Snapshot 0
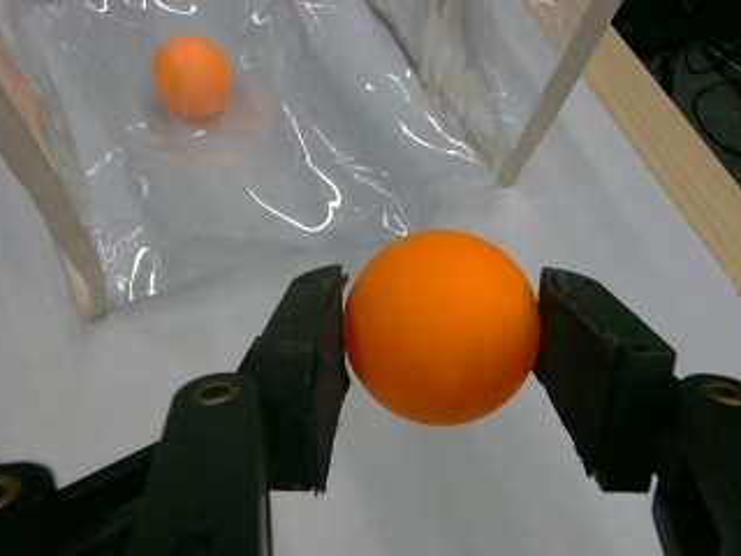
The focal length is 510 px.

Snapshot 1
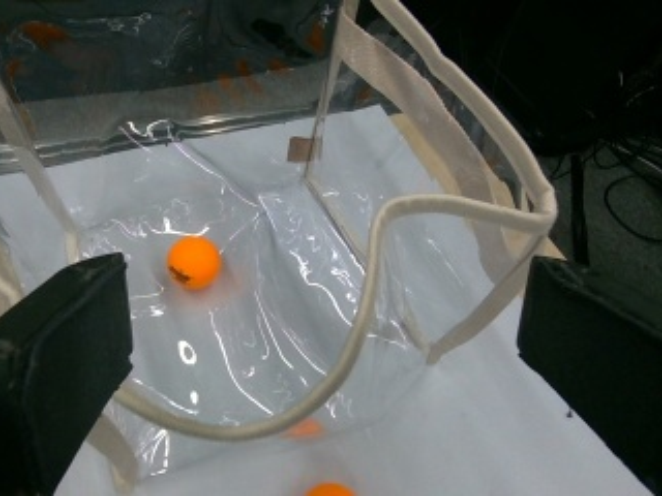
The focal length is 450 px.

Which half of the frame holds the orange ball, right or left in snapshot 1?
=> left
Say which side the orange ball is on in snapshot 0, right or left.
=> left
